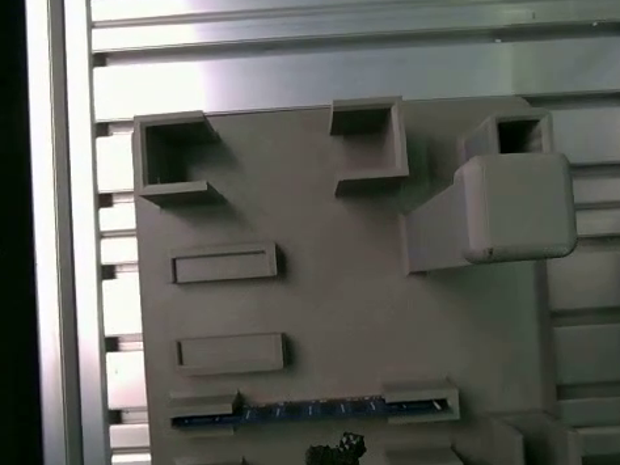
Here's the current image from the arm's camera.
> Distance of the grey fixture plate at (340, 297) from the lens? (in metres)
0.274 m
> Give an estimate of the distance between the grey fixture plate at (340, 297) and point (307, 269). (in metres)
0.023 m
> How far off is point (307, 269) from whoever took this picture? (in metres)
0.275 m
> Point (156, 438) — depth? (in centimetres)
26.9 cm
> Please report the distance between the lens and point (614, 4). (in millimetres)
297 mm
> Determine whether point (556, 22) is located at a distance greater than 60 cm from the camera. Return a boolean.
false
